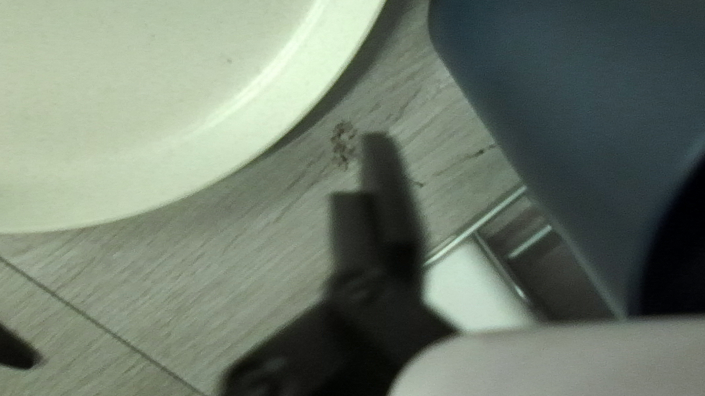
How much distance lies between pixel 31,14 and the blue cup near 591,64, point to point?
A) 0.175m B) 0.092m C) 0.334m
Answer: A
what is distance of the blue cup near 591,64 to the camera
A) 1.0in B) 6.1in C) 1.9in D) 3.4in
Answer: B
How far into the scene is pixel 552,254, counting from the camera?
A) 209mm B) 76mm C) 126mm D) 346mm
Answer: D
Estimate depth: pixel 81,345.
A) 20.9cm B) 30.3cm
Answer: B
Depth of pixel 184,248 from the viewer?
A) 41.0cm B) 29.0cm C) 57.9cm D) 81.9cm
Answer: B
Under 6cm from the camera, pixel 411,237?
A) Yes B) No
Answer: B
